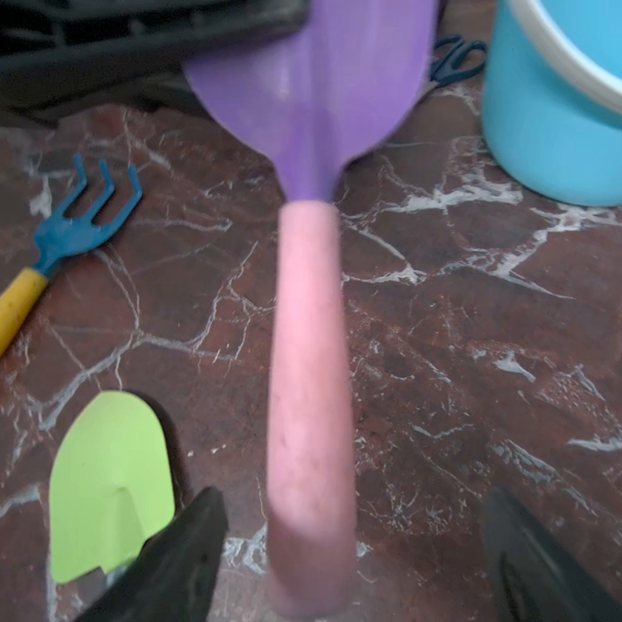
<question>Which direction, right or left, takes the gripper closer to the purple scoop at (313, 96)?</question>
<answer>Left</answer>
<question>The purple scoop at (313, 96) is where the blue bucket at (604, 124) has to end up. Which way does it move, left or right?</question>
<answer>Left</answer>
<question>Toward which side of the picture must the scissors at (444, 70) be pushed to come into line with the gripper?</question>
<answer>Left</answer>
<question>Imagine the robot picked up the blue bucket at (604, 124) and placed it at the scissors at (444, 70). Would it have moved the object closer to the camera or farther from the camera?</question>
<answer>Farther</answer>
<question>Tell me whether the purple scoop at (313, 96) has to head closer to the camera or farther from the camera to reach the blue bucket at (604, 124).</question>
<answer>Farther</answer>
